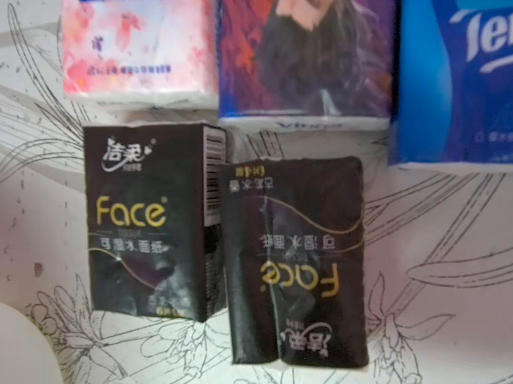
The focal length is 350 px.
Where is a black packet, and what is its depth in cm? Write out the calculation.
Pixel: (291, 204)
Endpoints: (290, 160), (297, 364)
Size in the image = sqrt((297 - 290)**2 + (364 - 160)**2) = 204 px
Actual size ~ 6.0 cm
Distance from the camera = focal length * actual size / size in the image = 350 * 6.0 / 204 = 10.3 cm
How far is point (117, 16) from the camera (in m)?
0.105
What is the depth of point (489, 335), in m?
0.118
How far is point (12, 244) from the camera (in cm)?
15.6
